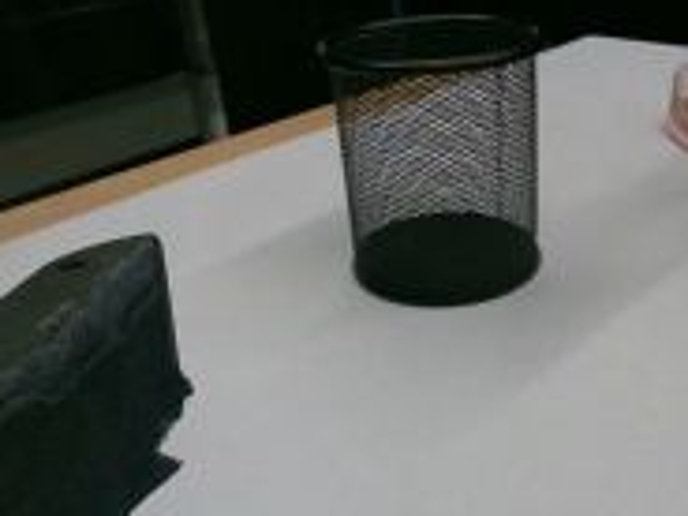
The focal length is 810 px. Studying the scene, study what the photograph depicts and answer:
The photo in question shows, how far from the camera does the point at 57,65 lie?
1954 mm

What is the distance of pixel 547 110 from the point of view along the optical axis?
55.6 centimetres

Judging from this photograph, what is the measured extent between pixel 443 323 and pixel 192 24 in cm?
171.8

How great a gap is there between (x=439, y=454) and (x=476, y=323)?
79 mm

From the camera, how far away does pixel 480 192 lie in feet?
1.02

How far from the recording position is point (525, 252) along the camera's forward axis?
0.34 metres

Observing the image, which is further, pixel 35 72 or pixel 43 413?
pixel 35 72

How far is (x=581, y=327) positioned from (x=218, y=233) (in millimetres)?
200

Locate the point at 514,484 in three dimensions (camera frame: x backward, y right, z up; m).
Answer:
(-0.234, 0.051, -0.068)

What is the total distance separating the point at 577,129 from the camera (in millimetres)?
512

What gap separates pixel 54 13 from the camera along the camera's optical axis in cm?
191.4

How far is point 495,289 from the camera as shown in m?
0.33

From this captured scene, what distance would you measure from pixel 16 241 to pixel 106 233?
0.04 metres

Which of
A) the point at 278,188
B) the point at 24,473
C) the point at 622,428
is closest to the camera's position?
the point at 24,473

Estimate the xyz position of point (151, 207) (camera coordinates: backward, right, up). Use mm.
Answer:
(-469, -103, 27)

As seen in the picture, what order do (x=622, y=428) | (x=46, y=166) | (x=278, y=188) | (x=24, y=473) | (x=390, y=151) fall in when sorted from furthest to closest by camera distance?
(x=46, y=166), (x=278, y=188), (x=390, y=151), (x=622, y=428), (x=24, y=473)

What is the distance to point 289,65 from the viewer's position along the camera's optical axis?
267.6 centimetres

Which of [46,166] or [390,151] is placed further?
[46,166]

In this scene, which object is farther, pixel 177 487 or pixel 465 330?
pixel 465 330

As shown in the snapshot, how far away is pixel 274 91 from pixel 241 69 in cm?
13.9

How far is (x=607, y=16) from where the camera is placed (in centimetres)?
143.0

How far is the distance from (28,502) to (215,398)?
0.23 m

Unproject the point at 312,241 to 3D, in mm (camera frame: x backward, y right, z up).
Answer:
(-405, -14, 8)
